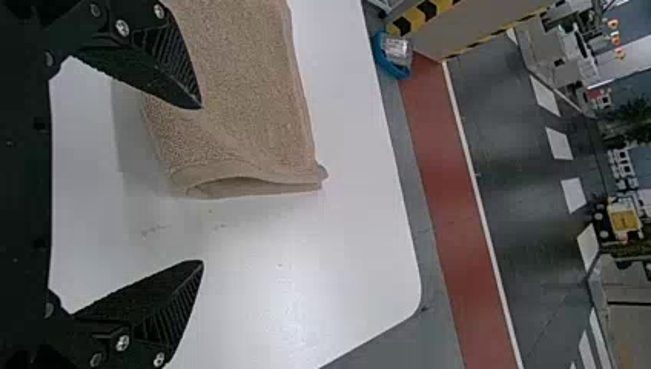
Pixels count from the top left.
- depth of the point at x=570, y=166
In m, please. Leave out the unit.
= 6.63
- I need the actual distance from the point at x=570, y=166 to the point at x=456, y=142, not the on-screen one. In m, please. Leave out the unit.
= 5.41
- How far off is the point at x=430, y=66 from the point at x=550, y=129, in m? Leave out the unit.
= 4.61
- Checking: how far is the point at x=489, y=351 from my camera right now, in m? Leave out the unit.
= 2.30
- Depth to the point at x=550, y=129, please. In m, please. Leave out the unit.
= 6.05
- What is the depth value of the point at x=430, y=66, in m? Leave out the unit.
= 2.73
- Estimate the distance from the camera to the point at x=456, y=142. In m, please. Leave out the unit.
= 2.75
